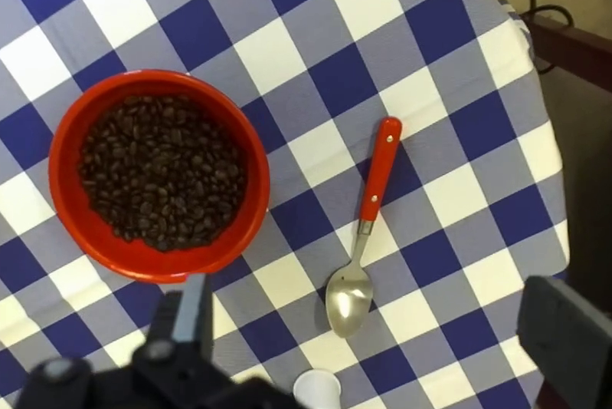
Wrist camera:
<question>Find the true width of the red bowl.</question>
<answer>Approximately 0.163 m.</answer>
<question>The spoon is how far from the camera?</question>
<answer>Approximately 0.489 m.</answer>
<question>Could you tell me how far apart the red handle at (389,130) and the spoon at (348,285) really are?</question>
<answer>Approximately 0.137 m.</answer>
